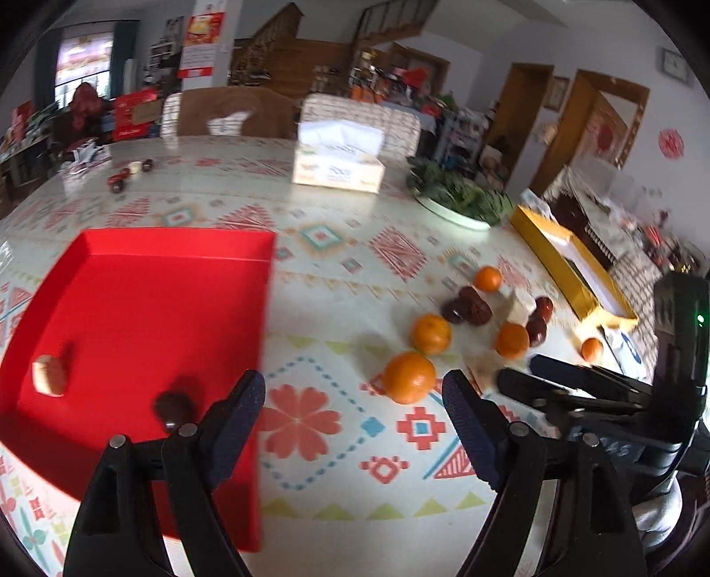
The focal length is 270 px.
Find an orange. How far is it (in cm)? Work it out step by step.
Pixel: (410, 373)
Edges: (389, 397), (427, 359)
Apparent span = √((427 - 389)² + (397 - 359)²) = 54 px
Physical span ≈ 3.4 cm
Distance from the camera = focal length · physical span / apparent span = 270 · 3.4 / 54 = 17.0 cm
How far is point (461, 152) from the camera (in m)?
3.31
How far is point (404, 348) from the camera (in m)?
0.22
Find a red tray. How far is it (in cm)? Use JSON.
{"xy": [141, 313], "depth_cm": 17.2}
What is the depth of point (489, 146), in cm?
303.5
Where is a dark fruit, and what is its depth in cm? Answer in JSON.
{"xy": [536, 327], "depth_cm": 23.2}
